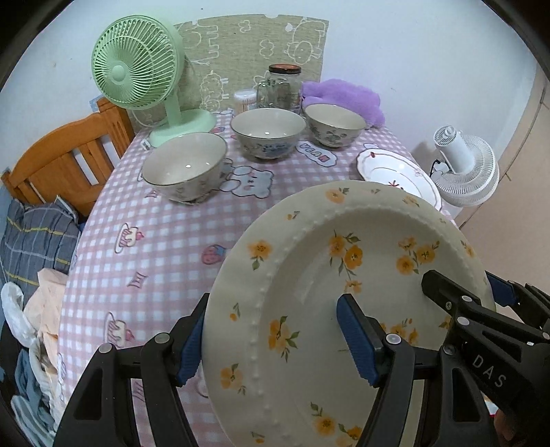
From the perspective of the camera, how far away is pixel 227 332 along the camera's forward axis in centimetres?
8.6

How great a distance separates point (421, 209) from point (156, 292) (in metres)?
0.284

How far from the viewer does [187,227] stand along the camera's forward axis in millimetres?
276

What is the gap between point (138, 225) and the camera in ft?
0.902

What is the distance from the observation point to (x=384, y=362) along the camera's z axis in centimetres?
6.5

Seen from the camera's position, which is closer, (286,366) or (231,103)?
(286,366)

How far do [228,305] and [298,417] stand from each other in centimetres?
7.2

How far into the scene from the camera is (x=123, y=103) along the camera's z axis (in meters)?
0.262

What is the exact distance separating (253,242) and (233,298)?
3.0 centimetres

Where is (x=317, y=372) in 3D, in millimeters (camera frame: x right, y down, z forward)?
(23, 76, 103)

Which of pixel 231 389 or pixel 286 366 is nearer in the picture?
pixel 231 389

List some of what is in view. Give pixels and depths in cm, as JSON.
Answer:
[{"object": "bowls", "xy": [185, 165], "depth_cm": 30.0}, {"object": "table", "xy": [154, 240], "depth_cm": 26.2}]

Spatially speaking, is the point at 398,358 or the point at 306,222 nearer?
the point at 398,358

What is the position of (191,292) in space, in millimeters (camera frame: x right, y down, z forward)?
(-100, 61, 228)

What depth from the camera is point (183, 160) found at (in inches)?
11.61

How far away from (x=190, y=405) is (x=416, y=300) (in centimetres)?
23.4

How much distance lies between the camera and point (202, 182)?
0.243 meters

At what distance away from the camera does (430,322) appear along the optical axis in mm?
115
